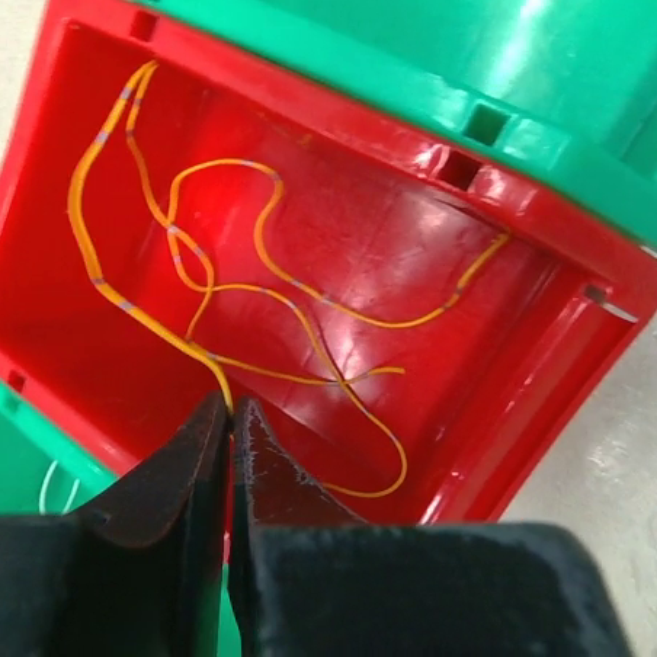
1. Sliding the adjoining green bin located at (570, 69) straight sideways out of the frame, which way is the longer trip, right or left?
left
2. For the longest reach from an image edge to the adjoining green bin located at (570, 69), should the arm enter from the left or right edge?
left
